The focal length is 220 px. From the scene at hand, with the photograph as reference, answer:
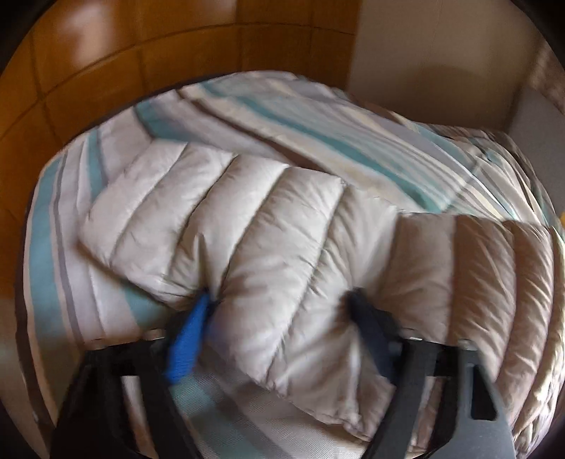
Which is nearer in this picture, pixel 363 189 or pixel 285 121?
pixel 363 189

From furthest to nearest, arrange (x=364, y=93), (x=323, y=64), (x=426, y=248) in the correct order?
(x=364, y=93)
(x=323, y=64)
(x=426, y=248)

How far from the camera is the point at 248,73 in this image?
330mm

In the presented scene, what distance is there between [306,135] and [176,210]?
6.34 inches

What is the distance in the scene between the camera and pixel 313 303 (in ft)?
0.32

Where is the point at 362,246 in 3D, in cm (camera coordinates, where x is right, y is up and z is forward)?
(4.3, -0.6, 11.2)

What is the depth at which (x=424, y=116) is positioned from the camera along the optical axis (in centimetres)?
85.6

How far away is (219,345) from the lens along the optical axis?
3.42 inches

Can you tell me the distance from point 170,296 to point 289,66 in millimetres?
1100

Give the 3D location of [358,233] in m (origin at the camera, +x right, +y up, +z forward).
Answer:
(0.041, 0.002, 0.114)

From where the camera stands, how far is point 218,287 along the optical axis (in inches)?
4.08

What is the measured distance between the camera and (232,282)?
101 mm

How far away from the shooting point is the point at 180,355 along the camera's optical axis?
6.5cm

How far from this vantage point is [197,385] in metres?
0.09

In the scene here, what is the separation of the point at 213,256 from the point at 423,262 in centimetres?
10.4

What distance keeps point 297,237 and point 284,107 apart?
223mm

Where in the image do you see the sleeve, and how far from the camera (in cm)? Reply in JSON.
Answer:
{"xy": [219, 226], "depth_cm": 11.0}

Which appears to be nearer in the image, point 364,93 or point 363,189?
point 363,189
